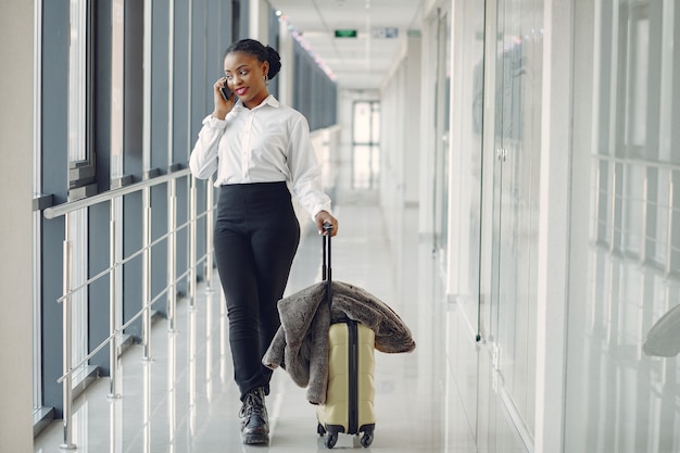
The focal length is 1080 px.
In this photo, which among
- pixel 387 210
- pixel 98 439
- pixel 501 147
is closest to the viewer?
pixel 98 439

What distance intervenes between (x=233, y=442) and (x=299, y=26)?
12.0 metres

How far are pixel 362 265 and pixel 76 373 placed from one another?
184 inches

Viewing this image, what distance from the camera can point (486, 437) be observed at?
4387 mm

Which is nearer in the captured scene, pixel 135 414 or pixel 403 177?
pixel 135 414

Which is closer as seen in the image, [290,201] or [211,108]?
[290,201]

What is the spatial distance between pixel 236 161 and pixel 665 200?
207cm

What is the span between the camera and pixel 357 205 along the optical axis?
650 inches

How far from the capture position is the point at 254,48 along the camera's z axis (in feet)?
14.1

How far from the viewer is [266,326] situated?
4.41m

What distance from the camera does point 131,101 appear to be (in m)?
6.49

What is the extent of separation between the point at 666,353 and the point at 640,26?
2.87 ft

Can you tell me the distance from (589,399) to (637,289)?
0.67 m

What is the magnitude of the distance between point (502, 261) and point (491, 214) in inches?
20.1

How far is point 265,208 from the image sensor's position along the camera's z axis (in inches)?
167

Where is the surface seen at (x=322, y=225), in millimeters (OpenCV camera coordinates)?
(-70, -4, 4195)

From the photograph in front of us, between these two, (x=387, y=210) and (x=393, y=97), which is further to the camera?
(x=393, y=97)

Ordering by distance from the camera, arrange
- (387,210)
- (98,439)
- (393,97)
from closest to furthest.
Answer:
(98,439) < (387,210) < (393,97)

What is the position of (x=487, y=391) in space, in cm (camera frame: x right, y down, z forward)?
(71, 79, 518)

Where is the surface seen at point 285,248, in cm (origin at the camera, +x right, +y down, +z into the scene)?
(-22, 9, 430)

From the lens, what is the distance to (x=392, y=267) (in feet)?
31.6

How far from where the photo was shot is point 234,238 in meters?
4.26

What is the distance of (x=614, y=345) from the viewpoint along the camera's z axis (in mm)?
3098
